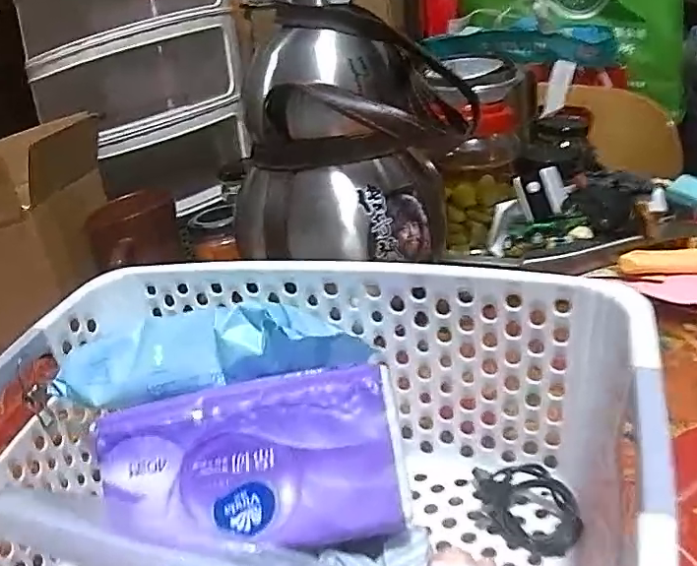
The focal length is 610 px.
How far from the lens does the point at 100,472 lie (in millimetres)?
221

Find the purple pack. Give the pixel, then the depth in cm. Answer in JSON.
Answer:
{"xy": [260, 476], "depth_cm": 21.8}

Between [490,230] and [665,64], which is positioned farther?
[665,64]

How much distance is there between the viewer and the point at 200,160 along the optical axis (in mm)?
622

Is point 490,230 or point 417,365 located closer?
point 417,365

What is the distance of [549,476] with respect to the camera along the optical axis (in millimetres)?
284

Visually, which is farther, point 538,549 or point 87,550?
point 538,549

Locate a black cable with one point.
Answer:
(531,511)

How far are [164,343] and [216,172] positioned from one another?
1.312 ft

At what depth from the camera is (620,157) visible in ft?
2.81

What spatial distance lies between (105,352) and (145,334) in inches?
1.05

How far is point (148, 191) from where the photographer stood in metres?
0.56

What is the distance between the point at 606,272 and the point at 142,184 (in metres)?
0.45

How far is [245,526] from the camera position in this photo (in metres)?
0.21

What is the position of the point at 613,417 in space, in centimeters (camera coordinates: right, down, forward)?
(10.7, 5.2, 22.4)

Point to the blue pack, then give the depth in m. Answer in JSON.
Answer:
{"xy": [211, 348], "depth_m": 0.257}

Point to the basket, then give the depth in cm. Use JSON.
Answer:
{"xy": [654, 457], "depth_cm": 15.6}

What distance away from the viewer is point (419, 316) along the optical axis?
293 mm

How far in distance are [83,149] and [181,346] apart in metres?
0.34

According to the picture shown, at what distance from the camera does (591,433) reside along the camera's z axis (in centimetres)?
25.7

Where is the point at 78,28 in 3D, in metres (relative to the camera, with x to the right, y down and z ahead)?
(-0.274, -0.268, 0.531)
